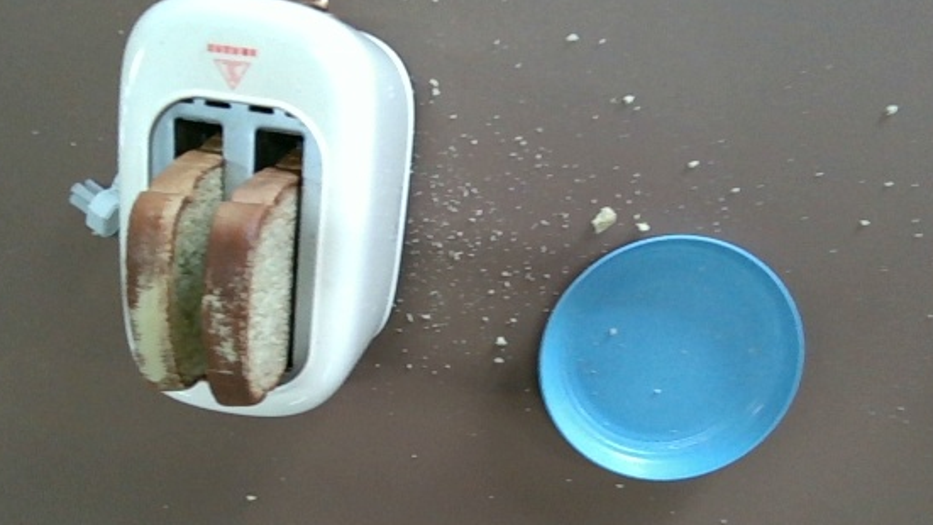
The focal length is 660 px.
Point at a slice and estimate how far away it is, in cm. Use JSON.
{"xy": [171, 212], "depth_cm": 27.6}
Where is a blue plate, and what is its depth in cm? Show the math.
Position in the image: (673, 348)
Edge pixels: (579, 450), (764, 264)
Size in the image = √((764 - 579)² + (450 - 264)²) = 262 px
Actual size ≈ 19.6 cm
Depth = focal length × actual size / size in the image = 660 × 19.6 / 262 = 49.4 cm
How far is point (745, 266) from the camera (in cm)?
47.4
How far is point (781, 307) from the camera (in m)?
0.48
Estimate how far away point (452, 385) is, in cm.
53.2
